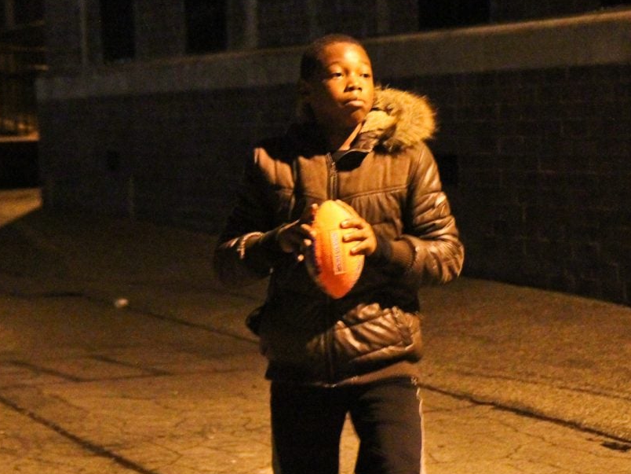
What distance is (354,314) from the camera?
178 inches

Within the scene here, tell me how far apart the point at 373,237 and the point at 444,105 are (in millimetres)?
8790

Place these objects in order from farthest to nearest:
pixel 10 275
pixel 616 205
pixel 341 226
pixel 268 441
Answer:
1. pixel 10 275
2. pixel 616 205
3. pixel 268 441
4. pixel 341 226

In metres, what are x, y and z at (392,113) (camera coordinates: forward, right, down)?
(4.59, 0.22, -0.35)

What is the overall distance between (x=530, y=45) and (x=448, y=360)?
3.24 m

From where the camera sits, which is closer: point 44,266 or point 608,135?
point 608,135

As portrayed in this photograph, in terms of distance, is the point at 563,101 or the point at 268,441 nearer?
the point at 268,441

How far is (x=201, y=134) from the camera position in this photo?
17041 mm

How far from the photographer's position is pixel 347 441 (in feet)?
25.4

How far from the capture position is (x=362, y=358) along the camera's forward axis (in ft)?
14.7

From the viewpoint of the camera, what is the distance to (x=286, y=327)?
4574 mm

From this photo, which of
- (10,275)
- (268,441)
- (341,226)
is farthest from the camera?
(10,275)

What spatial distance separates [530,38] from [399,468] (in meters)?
7.96

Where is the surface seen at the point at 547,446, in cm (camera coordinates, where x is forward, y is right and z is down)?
(737, 106, 96)

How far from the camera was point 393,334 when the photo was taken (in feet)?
14.9

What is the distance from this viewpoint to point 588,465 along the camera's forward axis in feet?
22.9

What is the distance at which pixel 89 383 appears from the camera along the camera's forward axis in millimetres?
9253

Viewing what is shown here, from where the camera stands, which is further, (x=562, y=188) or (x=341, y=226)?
(x=562, y=188)

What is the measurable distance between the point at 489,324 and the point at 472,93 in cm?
248

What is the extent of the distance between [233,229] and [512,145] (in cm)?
779

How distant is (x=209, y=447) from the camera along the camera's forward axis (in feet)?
24.6

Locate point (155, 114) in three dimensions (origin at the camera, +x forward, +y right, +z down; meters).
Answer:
(18.01, -1.79, -1.37)

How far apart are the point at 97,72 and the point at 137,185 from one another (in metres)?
1.67
